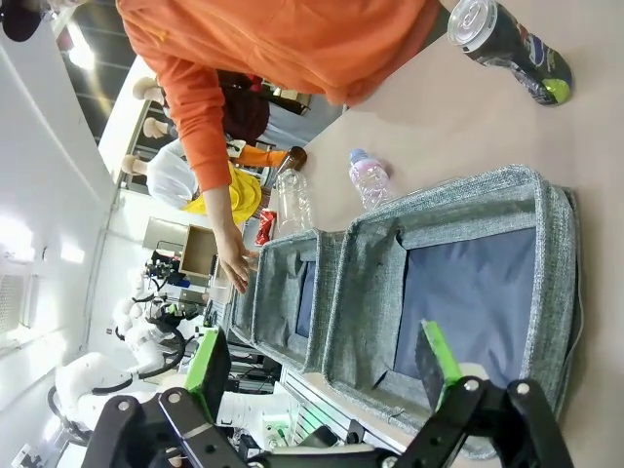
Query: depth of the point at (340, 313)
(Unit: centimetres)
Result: 44.6 cm
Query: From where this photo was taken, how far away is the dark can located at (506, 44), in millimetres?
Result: 224 mm
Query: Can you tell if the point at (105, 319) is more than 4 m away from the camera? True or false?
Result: true
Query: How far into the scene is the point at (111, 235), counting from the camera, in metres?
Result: 5.176 m
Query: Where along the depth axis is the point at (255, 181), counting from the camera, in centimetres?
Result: 282.8 cm
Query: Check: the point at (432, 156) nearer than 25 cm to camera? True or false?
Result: false
